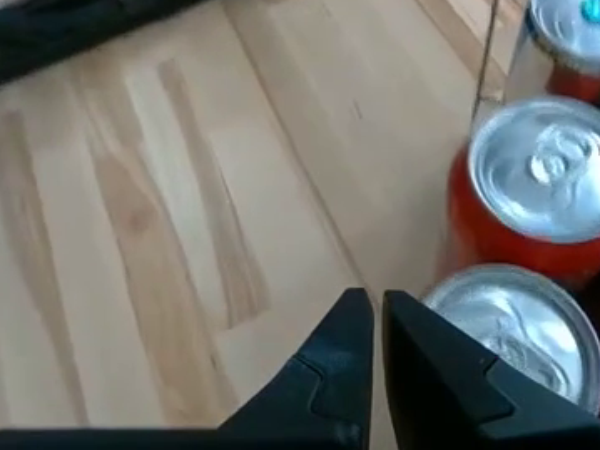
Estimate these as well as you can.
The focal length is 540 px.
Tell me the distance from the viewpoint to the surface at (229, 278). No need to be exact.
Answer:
From the lens, the surface at (229, 278) is about 0.36m away.
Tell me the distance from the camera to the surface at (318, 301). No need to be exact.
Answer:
The surface at (318, 301) has a depth from the camera of 0.34m.
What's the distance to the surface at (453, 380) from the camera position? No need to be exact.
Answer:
The surface at (453, 380) is at a depth of 0.07m.
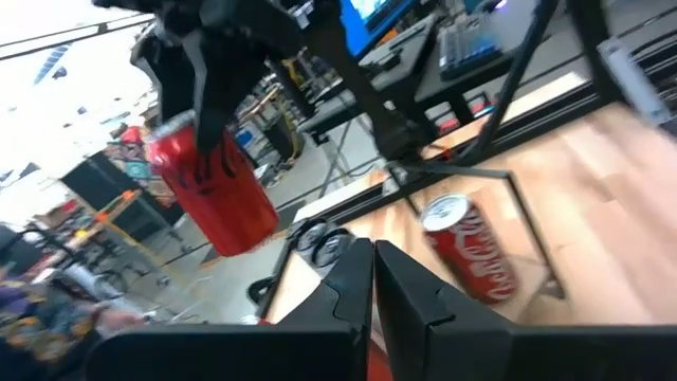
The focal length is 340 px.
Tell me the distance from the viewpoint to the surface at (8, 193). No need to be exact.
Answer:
From the lens, the surface at (8, 193) is about 4.04m away.
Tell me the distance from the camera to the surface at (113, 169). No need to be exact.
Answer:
The surface at (113, 169) has a depth from the camera of 4.90m.
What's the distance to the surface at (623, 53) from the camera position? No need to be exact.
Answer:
The surface at (623, 53) is at a depth of 0.52m.
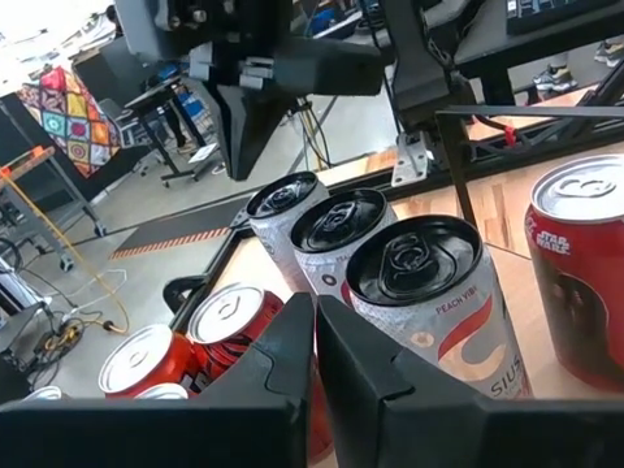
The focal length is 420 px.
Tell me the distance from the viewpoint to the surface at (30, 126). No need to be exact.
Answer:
From the lens, the surface at (30, 126) is about 4.59m away.
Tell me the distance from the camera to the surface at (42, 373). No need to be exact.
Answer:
The surface at (42, 373) has a depth from the camera of 2.40m.
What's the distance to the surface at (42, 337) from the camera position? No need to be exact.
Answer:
The surface at (42, 337) is at a depth of 2.78m.
